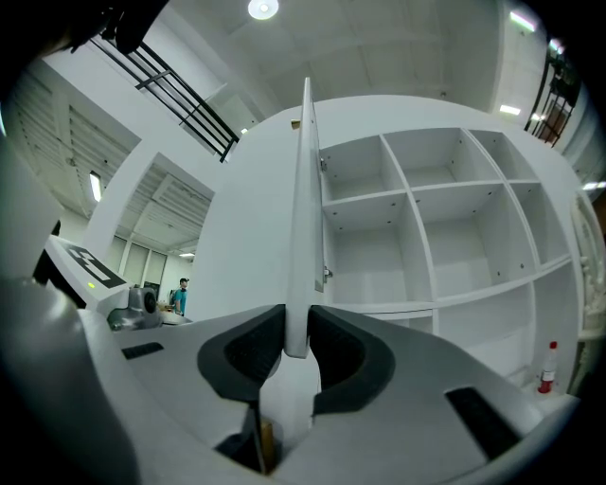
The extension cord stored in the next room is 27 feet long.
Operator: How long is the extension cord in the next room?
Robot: The extension cord is 27 feet long.
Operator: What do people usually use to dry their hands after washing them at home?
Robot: A hand towel
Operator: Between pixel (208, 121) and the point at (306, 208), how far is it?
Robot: about 2.614 meters
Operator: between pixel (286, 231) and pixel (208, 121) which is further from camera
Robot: pixel (208, 121)
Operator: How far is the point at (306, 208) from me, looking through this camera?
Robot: about 0.125 meters
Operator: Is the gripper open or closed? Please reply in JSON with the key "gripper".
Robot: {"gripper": "closed"}
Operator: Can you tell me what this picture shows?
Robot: A wide-angle view from a robotic gripper shows its black-tipped fingers at the edge of a white cabinet door, with empty white shelves to the right and a person in the background on the left.
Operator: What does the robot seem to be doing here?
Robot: It seems to be opening or closing a white cabinet door.
